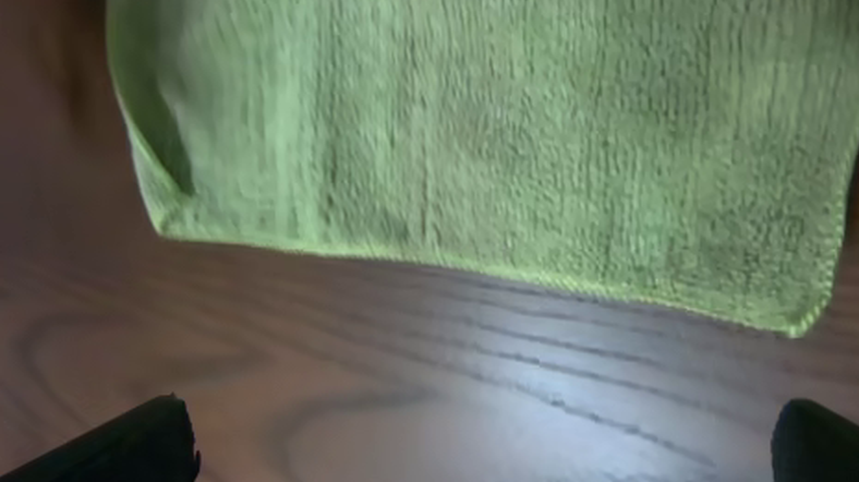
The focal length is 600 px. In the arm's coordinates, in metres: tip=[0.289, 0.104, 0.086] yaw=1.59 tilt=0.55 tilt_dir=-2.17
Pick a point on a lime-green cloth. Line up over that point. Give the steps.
Lime-green cloth: at (527, 87)
Spot straight below the gripper: (622, 305)
Gap right in the image ~ -0.032 m
Gap up in the image ~ 0.067 m
Image right, in the arm's axes = (cos(yaw), sin(yaw)) = (cos(1.59), sin(1.59)) = (-0.019, 1.000)
Image up, in the arm's axes = (-sin(yaw), cos(yaw)) = (-1.000, -0.019)
Move = gap right * image right + gap up * image up = -0.032 * (-0.019, 1.000) + 0.067 * (-1.000, -0.019) = (-0.066, -0.033) m
Goal = tip + move = (0.289, 0.104) + (-0.066, -0.033) = (0.223, 0.071) m
Distance to move = sqrt((-0.066)**2 + (-0.033)**2) = 0.074 m
Lined up to begin with (within 0.02 m)? 0.074 >= 0.02, so no
